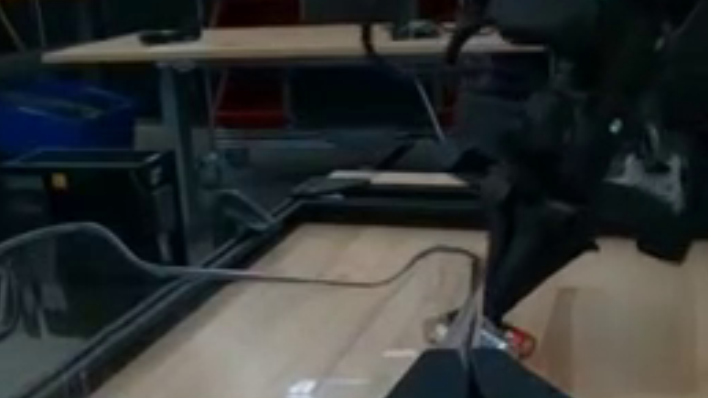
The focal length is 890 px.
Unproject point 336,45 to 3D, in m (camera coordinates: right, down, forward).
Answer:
(-0.057, -0.517, 3.041)

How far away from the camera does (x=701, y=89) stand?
66.8 cm

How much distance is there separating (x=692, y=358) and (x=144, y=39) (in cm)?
317.2

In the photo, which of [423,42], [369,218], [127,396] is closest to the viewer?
[127,396]

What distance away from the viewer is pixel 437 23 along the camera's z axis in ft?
10.581

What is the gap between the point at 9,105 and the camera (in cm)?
336.8

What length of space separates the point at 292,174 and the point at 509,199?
3249mm

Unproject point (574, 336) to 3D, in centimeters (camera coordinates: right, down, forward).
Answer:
(14.2, 8.8, 56.3)

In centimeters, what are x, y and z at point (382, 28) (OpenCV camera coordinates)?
(10.8, -61.5, 326.2)

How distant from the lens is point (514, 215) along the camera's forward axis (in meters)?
0.537

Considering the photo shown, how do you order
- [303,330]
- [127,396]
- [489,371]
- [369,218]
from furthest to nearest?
[369,218], [303,330], [127,396], [489,371]

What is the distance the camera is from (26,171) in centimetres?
261.6

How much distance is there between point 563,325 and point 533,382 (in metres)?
0.509

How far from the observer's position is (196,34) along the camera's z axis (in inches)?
142.08

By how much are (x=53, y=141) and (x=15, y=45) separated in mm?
1062

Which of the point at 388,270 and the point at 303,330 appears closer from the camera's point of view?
the point at 303,330

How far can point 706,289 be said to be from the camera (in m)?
0.624

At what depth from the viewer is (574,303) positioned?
612 mm

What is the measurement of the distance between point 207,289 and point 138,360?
0.369 ft

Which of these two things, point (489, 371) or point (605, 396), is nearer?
point (489, 371)

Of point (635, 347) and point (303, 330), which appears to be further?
point (303, 330)

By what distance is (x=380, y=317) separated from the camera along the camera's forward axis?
0.612m

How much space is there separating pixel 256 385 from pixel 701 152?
0.410 metres
